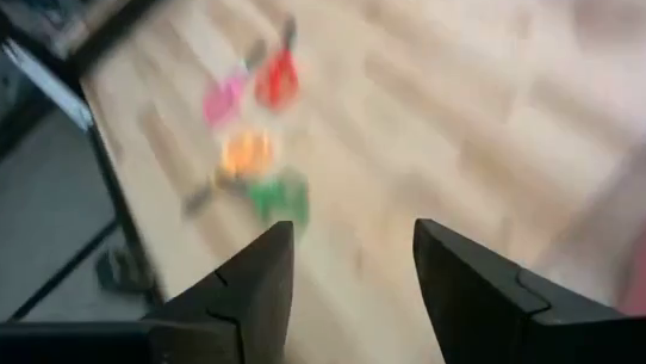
Input: The surface at (x=249, y=324) is it farther from camera than the surface at (x=625, y=159)?
Output: No
Input: What's nearer the camera in this picture, the surface at (x=465, y=183) or the surface at (x=181, y=41)?
Output: The surface at (x=465, y=183)
Input: What's the distance to the surface at (x=162, y=30) from the camera position?
Output: 61.5 cm
Input: the depth at the surface at (x=488, y=230)?
Output: 30.5 cm
Input: Work out how far the surface at (x=303, y=253) is from the surface at (x=488, y=230).
Output: 16.3 cm
Input: If I drew a straight line from the surface at (x=162, y=30) to the surface at (x=181, y=41), how long would it be?
Output: 6.3 cm
Input: What's the depth to the surface at (x=303, y=253)?
Output: 36.6 cm
